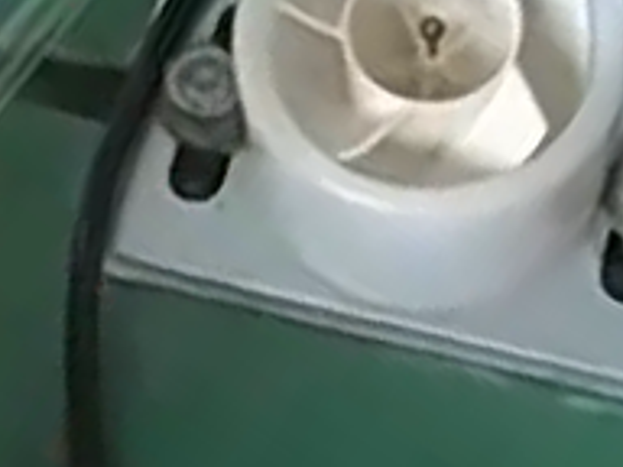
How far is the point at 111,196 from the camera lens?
0.322 m

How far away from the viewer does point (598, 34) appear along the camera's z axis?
0.287m

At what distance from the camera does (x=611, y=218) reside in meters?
0.314

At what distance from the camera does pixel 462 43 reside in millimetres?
298

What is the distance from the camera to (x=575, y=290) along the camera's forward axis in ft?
1.033

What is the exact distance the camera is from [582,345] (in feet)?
1.028

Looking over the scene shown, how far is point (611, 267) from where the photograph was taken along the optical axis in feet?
1.032

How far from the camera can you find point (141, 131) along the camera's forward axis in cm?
32.6

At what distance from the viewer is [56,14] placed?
1.098 ft
